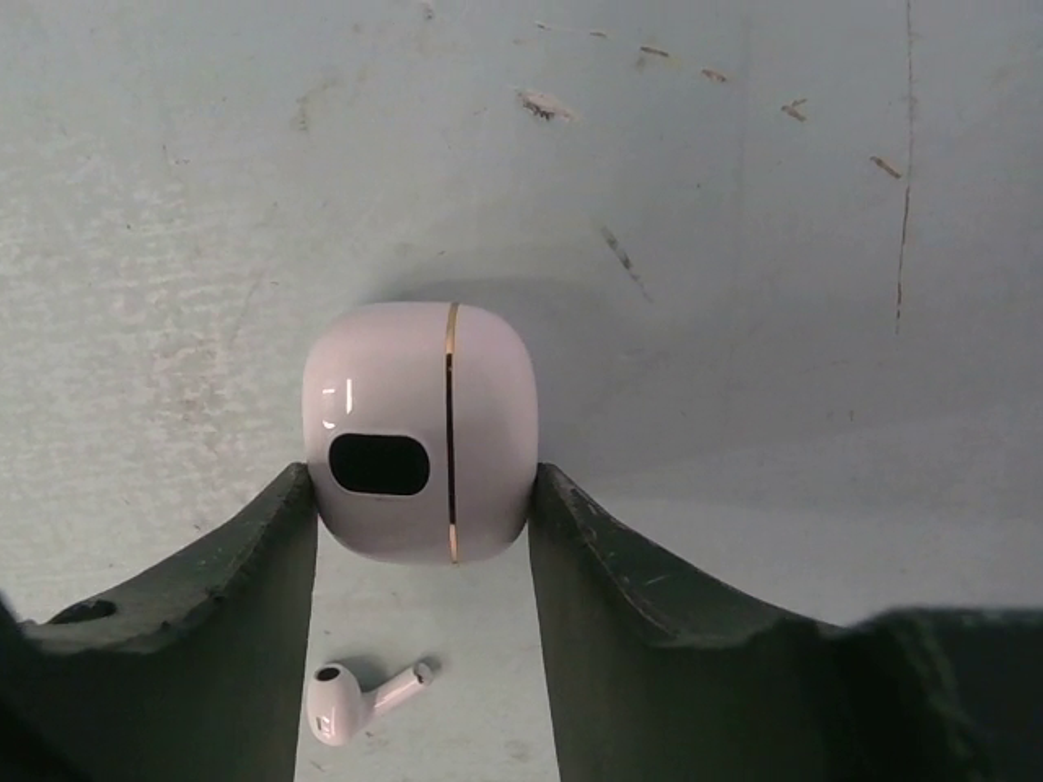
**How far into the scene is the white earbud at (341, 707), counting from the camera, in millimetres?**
169 millimetres

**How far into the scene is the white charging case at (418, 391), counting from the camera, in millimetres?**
123 millimetres

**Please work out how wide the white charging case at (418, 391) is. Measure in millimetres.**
43 millimetres

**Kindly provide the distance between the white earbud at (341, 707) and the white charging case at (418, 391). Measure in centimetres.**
9.1 centimetres

